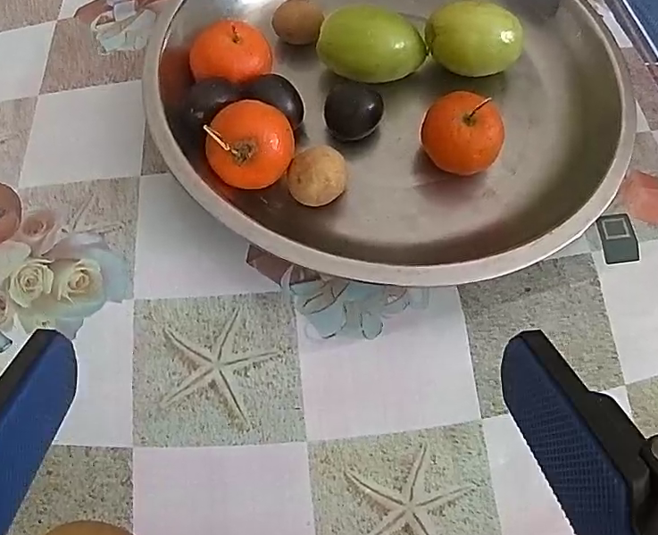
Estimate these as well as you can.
Pick the nearer of the point at (x=237, y=474) and the steel dish @ (x=573, y=141). Reply in plain English. Of the point at (x=237, y=474) and the steel dish @ (x=573, y=141), the lower depth value goes to the point at (x=237, y=474).
Is it the case that the point at (x=307, y=533) lies farther from the camera than the patterned tablecloth @ (x=180, y=232)? (yes/no) no
What's the length of the vector from the steel dish @ (x=573, y=141) to the patterned tablecloth @ (x=180, y=232)? A rough figure will do. Reply in plain English. The segment joining the steel dish @ (x=573, y=141) and the patterned tablecloth @ (x=180, y=232) has a length of 19 cm.
Okay, how far behind the point at (x=200, y=497) does the point at (x=585, y=157) sit? A rough figure will do. Reply in plain English. Taking the point at (x=200, y=497) as the reference, the point at (x=585, y=157) is farther away by 4 cm.
what is the distance from camera to the point at (x=44, y=127) minus the distance to the point at (x=288, y=235)
A rough figure will do. Reply in plain English. The range offset of the point at (x=44, y=127) beyond the point at (x=288, y=235) is 4 cm.
Compute the depth of the point at (x=345, y=383) in camera coordinates. A rough figure will do. Reply in plain English. The camera is separated from the point at (x=345, y=383) by 21 cm.
